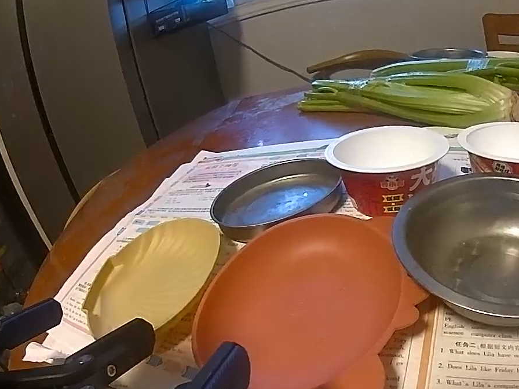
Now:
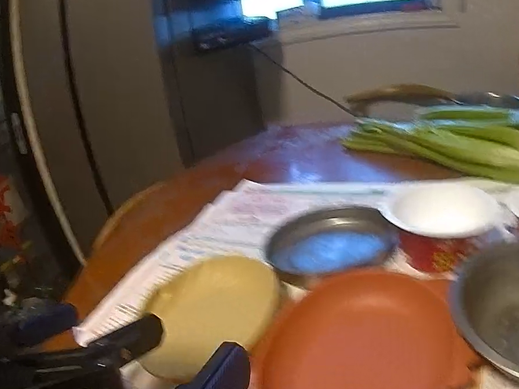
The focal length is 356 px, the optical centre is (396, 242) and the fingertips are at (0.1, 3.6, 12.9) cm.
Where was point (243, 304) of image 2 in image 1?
[188, 265]
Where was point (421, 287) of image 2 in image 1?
[364, 228]
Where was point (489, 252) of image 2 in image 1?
[437, 186]
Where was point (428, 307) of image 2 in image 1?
[371, 247]
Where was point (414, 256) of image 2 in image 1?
[358, 198]
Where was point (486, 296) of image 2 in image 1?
[436, 234]
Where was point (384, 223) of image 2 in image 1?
[331, 172]
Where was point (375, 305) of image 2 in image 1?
[315, 251]
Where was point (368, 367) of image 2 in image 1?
[310, 315]
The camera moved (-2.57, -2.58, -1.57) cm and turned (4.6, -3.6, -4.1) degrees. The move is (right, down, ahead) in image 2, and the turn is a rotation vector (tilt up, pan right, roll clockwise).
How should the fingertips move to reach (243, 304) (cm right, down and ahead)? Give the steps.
In image 1: (188, 265)
Lens distortion: too large to triangulate
Depth ≈ 29.6 cm
Right of the camera ≈ -13.8 cm
Down from the camera ≈ 5.6 cm
From the fingertips = (right, down, depth) - fingertips = (-13.8, 5.6, 29.6) - (0.1, 3.6, 12.9) = (-13.9, 2.0, 16.7) cm
Between the fingers? no
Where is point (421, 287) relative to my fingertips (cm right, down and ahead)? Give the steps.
In image 1: (364, 228)
Lens distortion: small
Without the rotation = (364, 228) rotated by (-4.6, 3.6, 4.1) degrees = (387, 255)
Shift in x = 387 - 421 = -34 px
Pixels from centre = 387 - 396 = -9 px
Depth = (focal length * move right - pixels from centre * move ahead) / shift = (356 * (-2.57) - (-9) * (-1.57)) / (-34) = (-914.92 - 14.13) / (-34) = -929.05 / (-34) = 27.3 cm
Right of the camera = (x - centre x) * depth / focal length = (421 - 396) * 27.3 / 356 = 1.9 cm
Down from the camera = (y - centre y) * depth / focal length = (287 - 242) * 27.3 / 356 = 3.5 cm
From the fingertips = (right, down, depth) - fingertips = (1.9, 3.5, 27.3) - (0.1, 3.6, 12.9) = (1.8, -0.1, 14.4) cm
Between the fingers? no
